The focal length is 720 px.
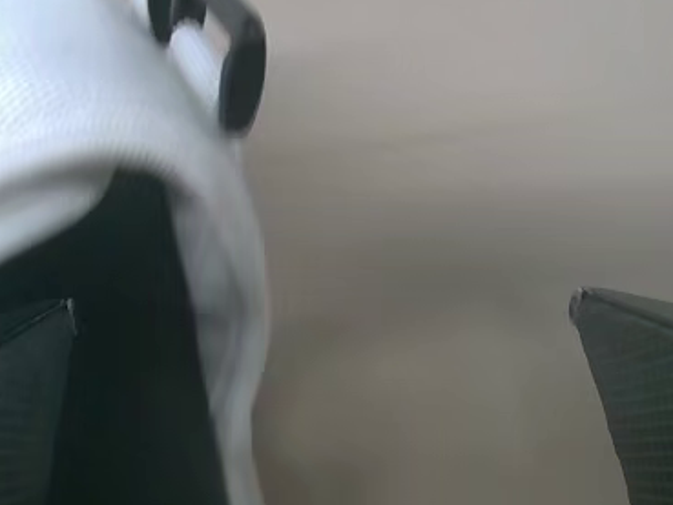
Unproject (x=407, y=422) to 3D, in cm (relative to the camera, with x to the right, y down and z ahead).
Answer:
(1.1, 2.7, 11.3)

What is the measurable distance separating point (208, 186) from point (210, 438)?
34 millimetres

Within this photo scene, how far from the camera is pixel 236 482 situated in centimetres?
10.1

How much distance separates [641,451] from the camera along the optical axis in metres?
0.088

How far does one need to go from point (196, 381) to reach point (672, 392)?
5.8 cm

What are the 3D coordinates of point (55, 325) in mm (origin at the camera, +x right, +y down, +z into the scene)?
(-34, 9, 85)

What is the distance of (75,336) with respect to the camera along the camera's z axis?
0.091m

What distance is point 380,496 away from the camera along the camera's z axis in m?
0.104

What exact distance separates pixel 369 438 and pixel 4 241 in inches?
2.40

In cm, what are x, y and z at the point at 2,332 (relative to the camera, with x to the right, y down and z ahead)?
(-3.6, 0.9, 7.4)

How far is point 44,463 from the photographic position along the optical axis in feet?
0.257

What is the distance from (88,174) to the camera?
0.288 ft

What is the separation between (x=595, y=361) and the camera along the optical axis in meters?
0.100

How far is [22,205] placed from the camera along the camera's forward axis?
8.6cm

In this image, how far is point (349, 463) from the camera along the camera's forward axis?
0.109 meters
